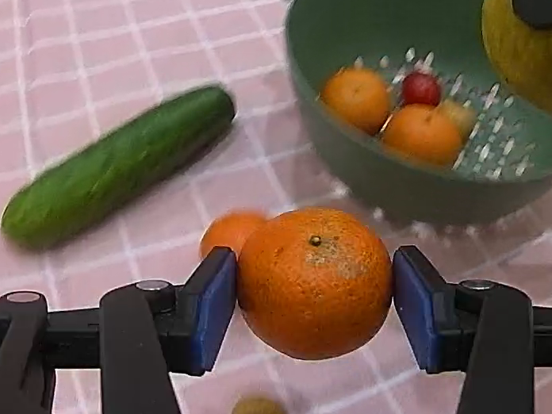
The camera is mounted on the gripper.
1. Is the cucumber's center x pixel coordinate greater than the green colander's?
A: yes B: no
B
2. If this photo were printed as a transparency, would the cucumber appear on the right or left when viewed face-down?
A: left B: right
B
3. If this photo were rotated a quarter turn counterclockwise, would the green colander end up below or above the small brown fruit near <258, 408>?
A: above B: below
A
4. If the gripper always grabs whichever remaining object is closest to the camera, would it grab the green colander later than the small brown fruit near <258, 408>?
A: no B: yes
B
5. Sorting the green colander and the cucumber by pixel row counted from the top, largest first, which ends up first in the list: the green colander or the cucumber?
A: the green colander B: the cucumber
B
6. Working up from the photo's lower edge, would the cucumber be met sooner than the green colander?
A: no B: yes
B
